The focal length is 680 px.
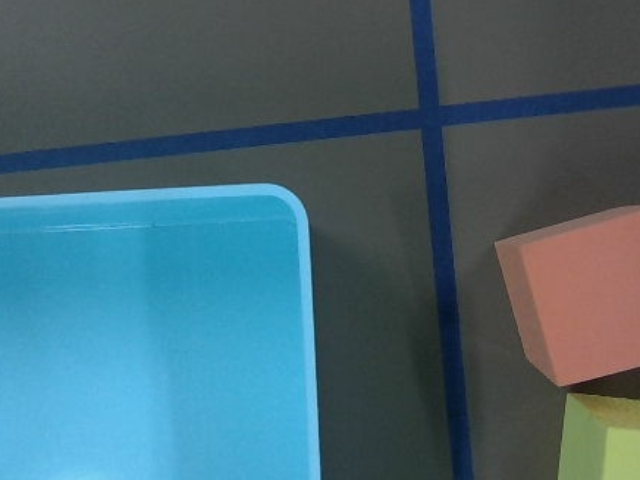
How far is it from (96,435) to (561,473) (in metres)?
0.236

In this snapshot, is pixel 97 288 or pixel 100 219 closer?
pixel 100 219

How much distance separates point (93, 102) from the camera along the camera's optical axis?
1.145ft

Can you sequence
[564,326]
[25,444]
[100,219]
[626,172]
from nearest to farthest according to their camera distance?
[564,326]
[100,219]
[626,172]
[25,444]

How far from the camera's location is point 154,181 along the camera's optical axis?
34.9cm

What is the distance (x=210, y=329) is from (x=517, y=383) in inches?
6.13

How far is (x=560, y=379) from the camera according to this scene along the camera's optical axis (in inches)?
11.09

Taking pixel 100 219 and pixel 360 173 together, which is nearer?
pixel 100 219

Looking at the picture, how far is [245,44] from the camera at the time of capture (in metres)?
0.342

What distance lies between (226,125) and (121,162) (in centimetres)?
5.8

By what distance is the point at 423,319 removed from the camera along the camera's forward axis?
340mm

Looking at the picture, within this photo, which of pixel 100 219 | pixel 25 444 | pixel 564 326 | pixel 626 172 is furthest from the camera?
pixel 25 444

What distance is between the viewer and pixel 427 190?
33.8 centimetres

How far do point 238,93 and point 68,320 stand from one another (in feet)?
0.481

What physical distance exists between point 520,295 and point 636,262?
50 millimetres

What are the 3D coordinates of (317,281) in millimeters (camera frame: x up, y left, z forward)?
(-21, 1, 343)

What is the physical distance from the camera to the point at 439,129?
33.7 centimetres

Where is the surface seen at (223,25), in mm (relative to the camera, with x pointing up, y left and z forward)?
(108, 48, 343)

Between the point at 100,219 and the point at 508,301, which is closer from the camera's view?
the point at 100,219

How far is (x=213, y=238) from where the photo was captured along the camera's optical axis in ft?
1.132

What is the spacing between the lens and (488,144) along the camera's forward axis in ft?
1.101

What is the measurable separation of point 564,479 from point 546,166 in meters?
0.151

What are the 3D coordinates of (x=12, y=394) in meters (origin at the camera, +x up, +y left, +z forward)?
(-0.081, 0.161, 0.354)
